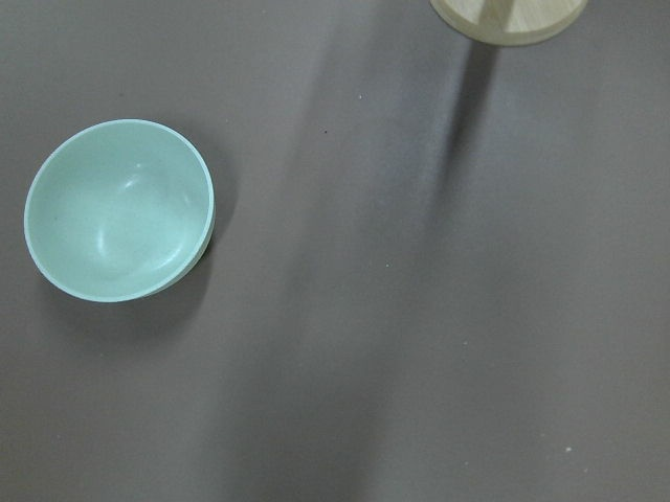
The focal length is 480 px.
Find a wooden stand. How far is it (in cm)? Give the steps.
Location: (510, 16)
Edge pixels: (446, 23), (572, 23)
Span in pixels = 572 - 446 = 126 px
Real span: about 10.8 cm
Depth = focal length * real span / span in pixels = 480 * 10.8 / 126 = 41.1 cm
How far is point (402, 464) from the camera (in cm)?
34.7
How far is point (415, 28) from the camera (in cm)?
42.9
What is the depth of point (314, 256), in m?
0.385
